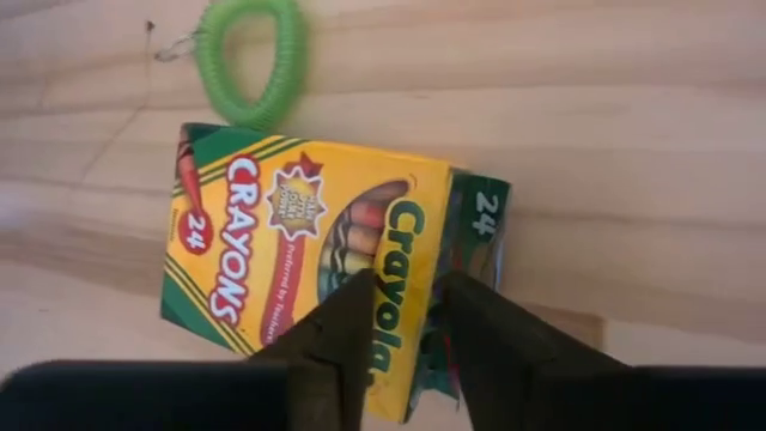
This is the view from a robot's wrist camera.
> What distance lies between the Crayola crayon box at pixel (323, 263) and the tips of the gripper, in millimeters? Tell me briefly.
About 27 mm.
